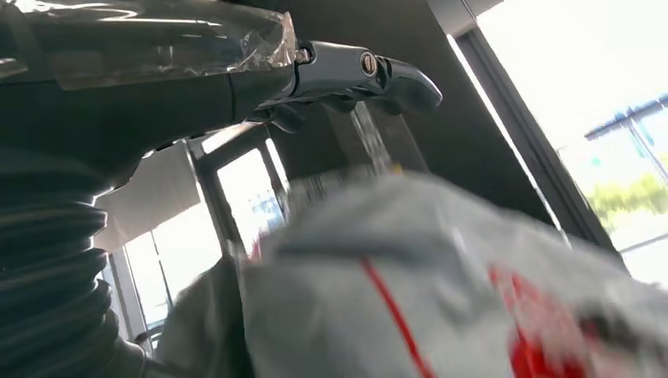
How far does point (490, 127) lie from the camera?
19.9 centimetres

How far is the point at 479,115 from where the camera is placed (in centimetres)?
20.0
